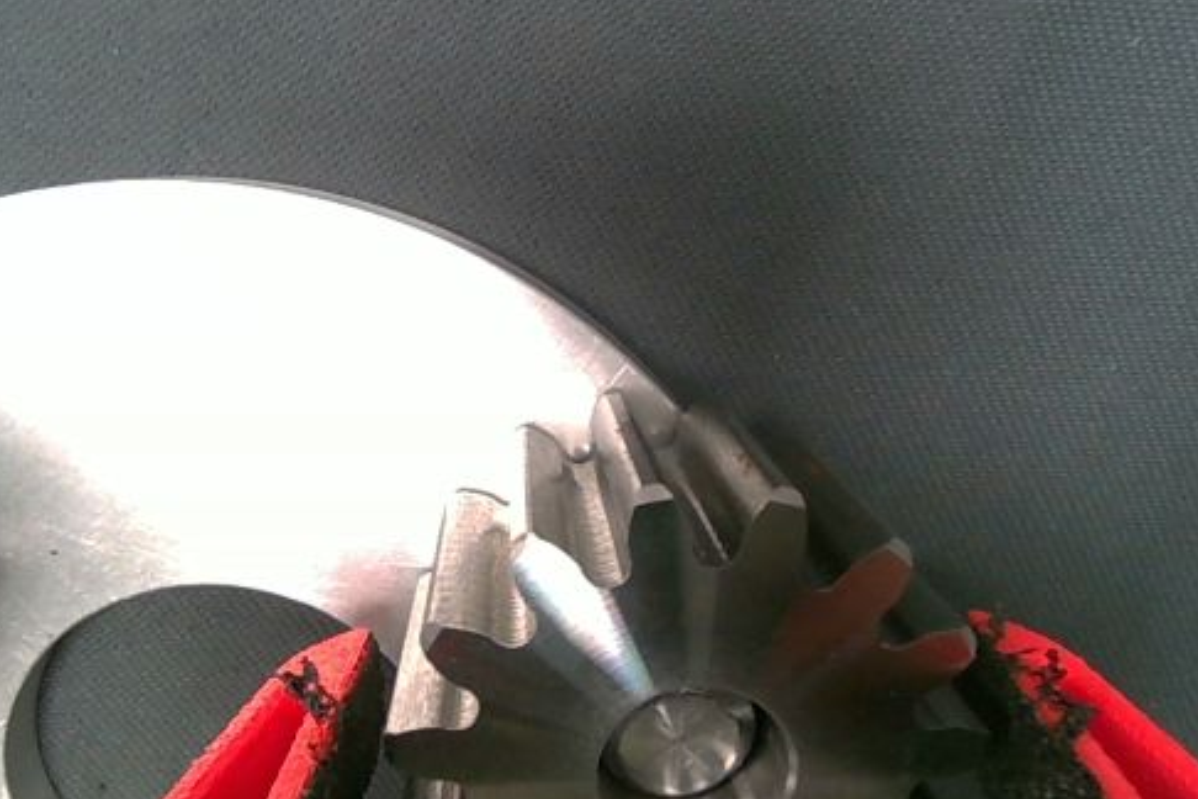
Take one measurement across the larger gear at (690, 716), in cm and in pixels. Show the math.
Actual span ≈ 4.4 cm
Edges: (405, 654), (911, 765)
Apparent span = sqrt((911 - 405)^2 + (765 - 654)^2) = 518 px
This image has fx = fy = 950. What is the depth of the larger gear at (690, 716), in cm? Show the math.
Depth = focal length * actual span / apparent span = 950 * 4.4 / 518 = 8.1 cm
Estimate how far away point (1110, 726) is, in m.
0.077
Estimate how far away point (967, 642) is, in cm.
7.7
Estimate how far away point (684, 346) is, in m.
0.106
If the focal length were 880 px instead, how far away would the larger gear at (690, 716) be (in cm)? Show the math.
Depth = focal length * actual span / apparent span = 880 * 4.4 / 518 = 7.5 cm
